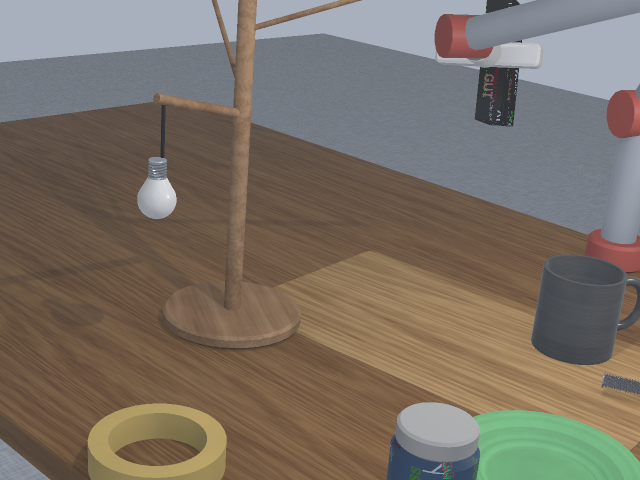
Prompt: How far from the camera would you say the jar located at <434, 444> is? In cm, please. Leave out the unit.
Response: 65.8

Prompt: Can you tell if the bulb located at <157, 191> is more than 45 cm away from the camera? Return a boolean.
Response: true

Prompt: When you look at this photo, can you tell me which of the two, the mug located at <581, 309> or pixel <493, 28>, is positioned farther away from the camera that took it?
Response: pixel <493, 28>

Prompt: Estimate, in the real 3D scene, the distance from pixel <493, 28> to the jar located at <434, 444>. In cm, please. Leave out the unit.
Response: 75.6

